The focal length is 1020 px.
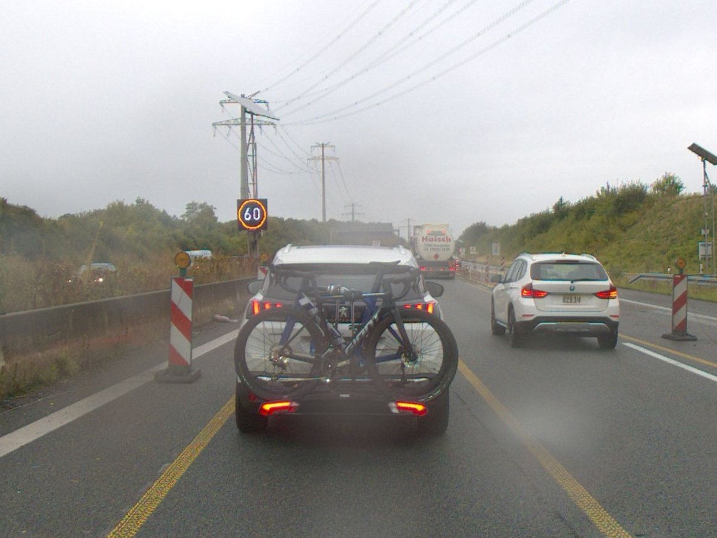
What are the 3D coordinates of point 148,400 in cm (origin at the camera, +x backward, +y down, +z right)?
(-1060, 129, -217)

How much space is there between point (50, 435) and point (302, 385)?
7.81 feet

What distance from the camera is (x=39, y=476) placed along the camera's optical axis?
23.4 ft

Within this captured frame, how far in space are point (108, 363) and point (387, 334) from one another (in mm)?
7138

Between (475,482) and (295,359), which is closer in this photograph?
(475,482)

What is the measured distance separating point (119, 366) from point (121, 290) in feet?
10.0

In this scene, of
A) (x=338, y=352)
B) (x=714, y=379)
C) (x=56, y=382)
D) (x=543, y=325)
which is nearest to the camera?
(x=338, y=352)

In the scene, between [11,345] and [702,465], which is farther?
[11,345]

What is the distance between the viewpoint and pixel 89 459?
25.0 ft

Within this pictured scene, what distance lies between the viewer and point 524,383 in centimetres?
1221

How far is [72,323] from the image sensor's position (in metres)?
13.2

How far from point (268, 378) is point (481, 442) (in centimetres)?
184

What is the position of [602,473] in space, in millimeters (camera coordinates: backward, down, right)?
(-7164, 1361, 1707)

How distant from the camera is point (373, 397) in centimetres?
737

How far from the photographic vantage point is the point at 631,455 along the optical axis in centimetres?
783

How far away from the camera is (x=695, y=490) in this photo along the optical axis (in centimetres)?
676

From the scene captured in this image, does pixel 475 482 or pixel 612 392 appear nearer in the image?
pixel 475 482

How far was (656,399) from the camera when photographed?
11053mm

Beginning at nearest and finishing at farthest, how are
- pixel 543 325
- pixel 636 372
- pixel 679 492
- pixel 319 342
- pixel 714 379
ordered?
1. pixel 679 492
2. pixel 319 342
3. pixel 714 379
4. pixel 636 372
5. pixel 543 325

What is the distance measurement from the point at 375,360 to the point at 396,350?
0.58 meters

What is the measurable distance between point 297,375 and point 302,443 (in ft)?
1.61

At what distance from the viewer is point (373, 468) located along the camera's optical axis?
735cm

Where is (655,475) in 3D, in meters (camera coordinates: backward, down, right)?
(-7.07, 1.36, 2.06)
